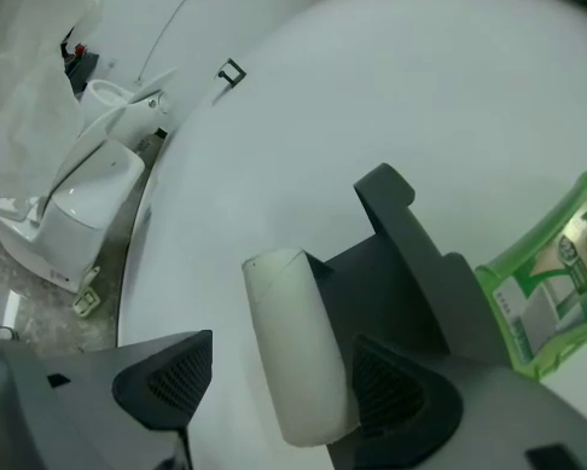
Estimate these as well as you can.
Q: How much extra distance from the camera does the point at <314, 88> have compared with the point at <303, 328>? In centimeters, please.
A: ~24.3 cm
Q: Which object lies further away from the lens, the point at <243, 154> or the point at <161, 103>?
A: the point at <161, 103>
Q: What depth does the camera see the point at <354, 230> at? In centimeters, please.
A: ~18.4 cm
Q: Which is more close to camera, the point at <120, 158> or the point at <332, 271>?
A: the point at <332, 271>
